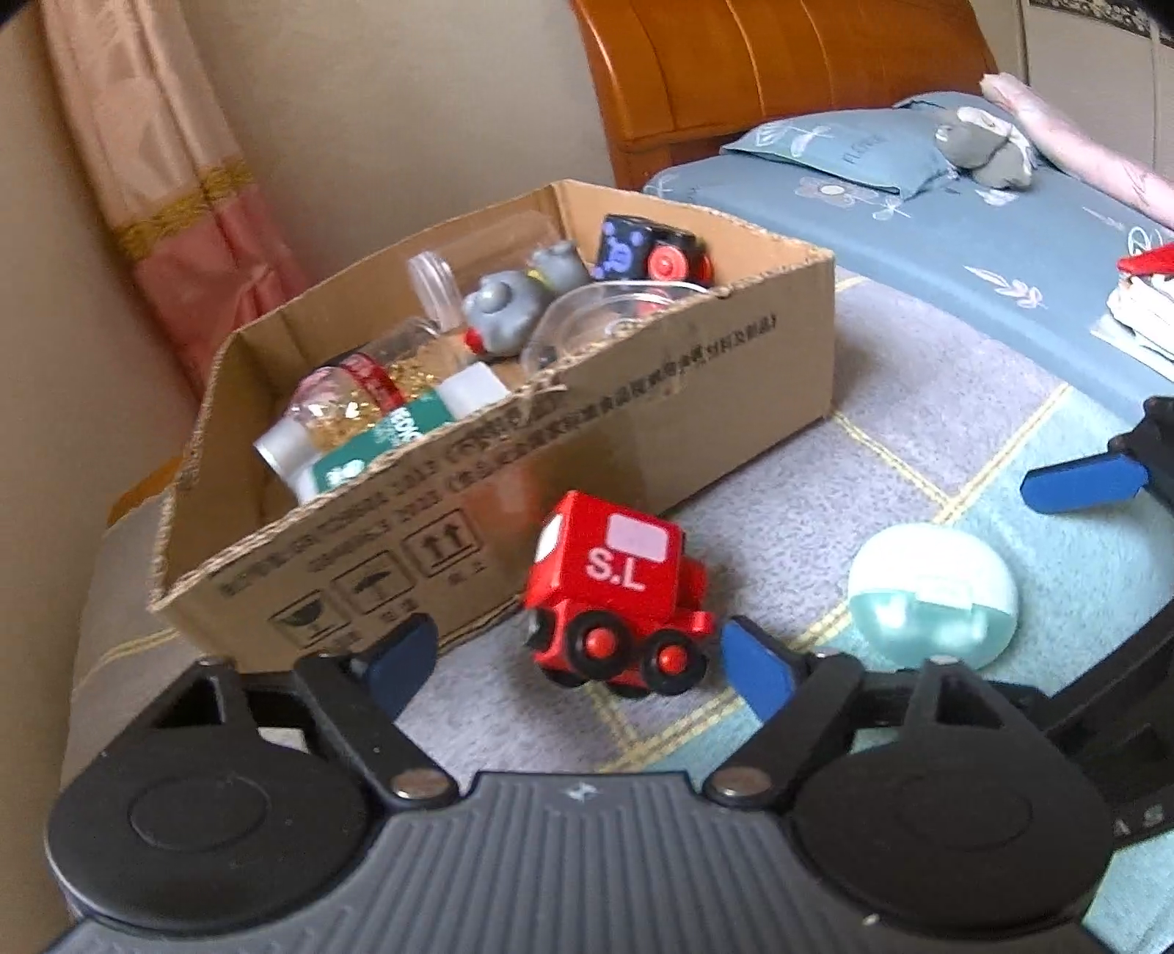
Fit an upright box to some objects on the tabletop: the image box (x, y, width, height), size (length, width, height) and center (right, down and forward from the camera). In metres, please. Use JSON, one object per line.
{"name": "red toy train", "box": [523, 491, 192, 207], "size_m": [0.048, 0.045, 0.050], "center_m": [0.010, 0.040, 0.150]}

